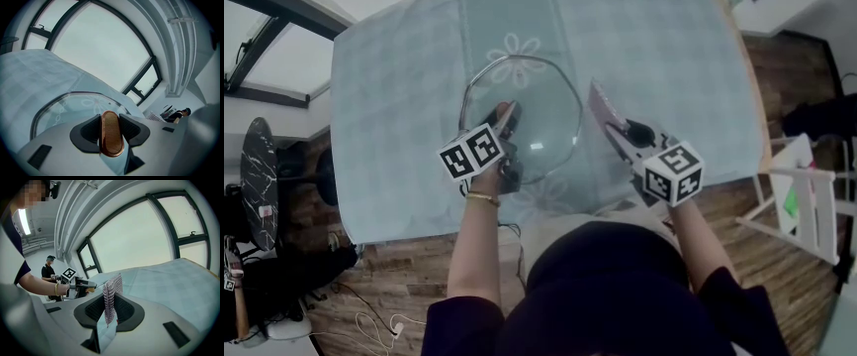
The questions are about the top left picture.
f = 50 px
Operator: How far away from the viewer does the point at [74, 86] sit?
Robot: ~228 millimetres
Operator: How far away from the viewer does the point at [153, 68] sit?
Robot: ~989 millimetres
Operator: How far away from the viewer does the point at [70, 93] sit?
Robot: ~184 millimetres
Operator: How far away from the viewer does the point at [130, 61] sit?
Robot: ~862 millimetres
